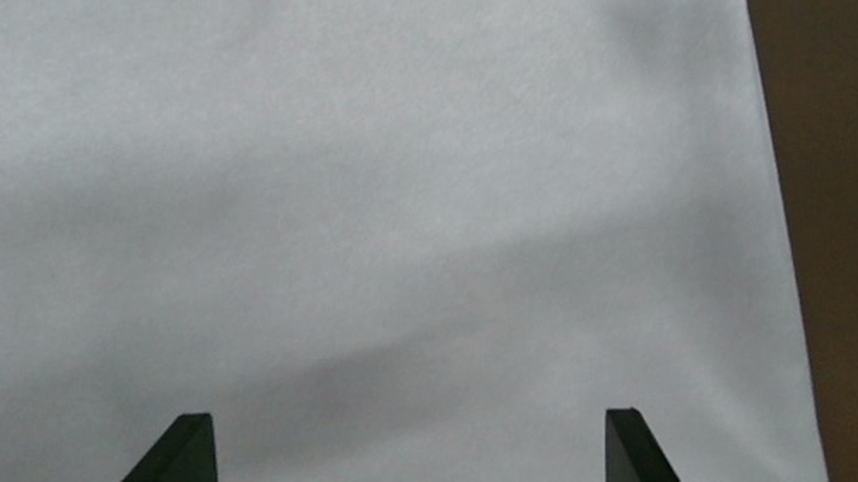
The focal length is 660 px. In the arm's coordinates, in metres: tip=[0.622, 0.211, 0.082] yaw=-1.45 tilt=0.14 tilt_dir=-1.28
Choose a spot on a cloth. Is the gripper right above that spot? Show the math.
Cloth: at (335, 127)
Going straight down, the gripper lands at: (394, 322)
Error right in the image ≈ -0.019 m
Error up in the image ≈ 0.071 m
Image right, in the arm's axes = (cos(yaw), sin(yaw)) = (cos(-1.45), sin(-1.45)) = (0.121, -0.993)
Image up, in the arm's axes = (-sin(yaw), cos(yaw)) = (0.993, 0.121)
Move = error right × image right + error up × image up = -0.019 × (0.121, -0.993) + 0.071 × (0.993, 0.121) = (0.068, 0.027) m
Target = tip + move = (0.622, 0.211) + (0.068, 0.027) = (0.690, 0.238) m
Length of the move = √(0.068² + 0.027²) = 0.073 m
Lined up (within 0.02 m)? 0.073 ≥ 0.02, so no
